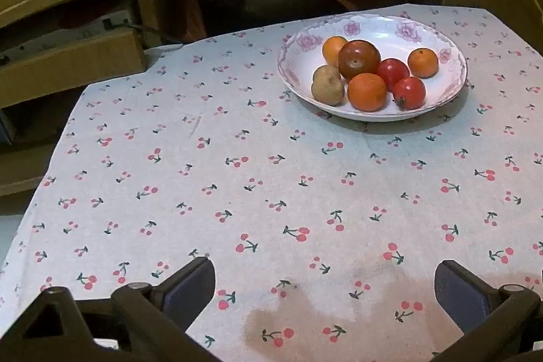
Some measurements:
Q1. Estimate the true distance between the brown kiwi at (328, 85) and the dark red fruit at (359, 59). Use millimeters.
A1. 42

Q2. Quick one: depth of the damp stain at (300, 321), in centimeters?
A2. 21.8

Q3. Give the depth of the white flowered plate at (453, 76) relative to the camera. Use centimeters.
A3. 34.6

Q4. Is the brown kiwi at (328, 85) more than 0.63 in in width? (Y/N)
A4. Y

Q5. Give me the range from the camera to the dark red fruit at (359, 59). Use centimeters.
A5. 33.8

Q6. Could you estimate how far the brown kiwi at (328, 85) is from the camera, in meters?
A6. 0.325

